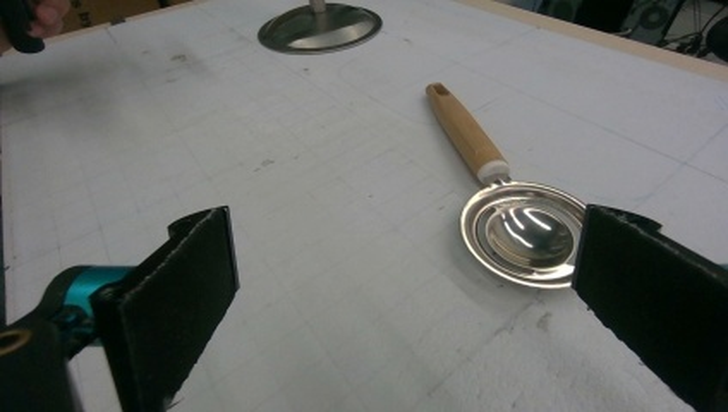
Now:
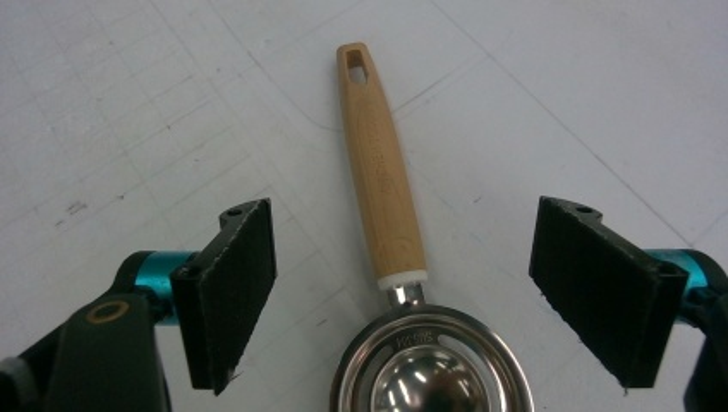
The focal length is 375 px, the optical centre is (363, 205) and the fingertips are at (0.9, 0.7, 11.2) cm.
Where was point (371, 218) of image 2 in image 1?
[467, 144]
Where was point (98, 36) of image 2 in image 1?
[275, 94]
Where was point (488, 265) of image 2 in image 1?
[548, 177]
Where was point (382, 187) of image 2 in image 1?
[471, 129]
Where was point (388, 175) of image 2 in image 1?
[474, 124]
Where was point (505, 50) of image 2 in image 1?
[528, 88]
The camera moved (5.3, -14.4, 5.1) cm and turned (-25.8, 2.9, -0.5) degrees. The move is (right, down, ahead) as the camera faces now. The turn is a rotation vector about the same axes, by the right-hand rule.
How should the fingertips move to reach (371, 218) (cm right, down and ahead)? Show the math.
In image 1: (467, 144)
Lens distortion: small
Without the rotation = (467, 144) rotated by (25.8, -2.9, 0.5) degrees = (467, -54)
Parallax in y = -54 - 218 = -272 px
Pixels from centre = -54 - 205 = -259 px
Depth = (focal length · move down - pixels from centre · move ahead) / parallax = (375 · (-14.4) - (-259) · 5.1) / (-272) = (-5400 - (-1320.9)) / (-272) = -4079.1 / (-272) = 15.0 cm
Right of the camera = (x - centre x) · depth / focal length = (371 - 363) · 15.0 / 375 = 0.3 cm
Down from the camera = (y - centre y) · depth / focal length = (218 - 205) · 15.0 / 375 = 0.5 cm
From the fingertips = (right, down, depth) - fingertips = (0.3, 0.5, 15.0) - (0.9, 0.7, 11.2) = (-0.6, -0.2, 3.8) cm
Between the fingers? no
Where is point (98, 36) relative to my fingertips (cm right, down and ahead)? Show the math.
In image 1: (275, 94)
Lens distortion: small
Without the rotation = (275, 94) rotated by (25.8, -2.9, 0.5) degrees = (227, -142)
Parallax in y = -142 - 36 = -178 px
Pixels from centre = -142 - 205 = -347 px
Depth = (focal length · move down - pixels from centre · move ahead) / parallax = (375 · (-14.4) - (-347) · 5.1) / (-178) = (-5400 - (-1769.7)) / (-178) = -3630.3 / (-178) = 20.4 cm
Right of the camera ≈ -14.6 cm
Down from the camera ≈ -9.3 cm
From the fingertips = (right, down, depth) - fingertips = (-14.6, -9.3, 20.4) - (0.9, 0.7, 11.2) = (-15.5, -10.0, 9.2) cm
Between the fingers? no
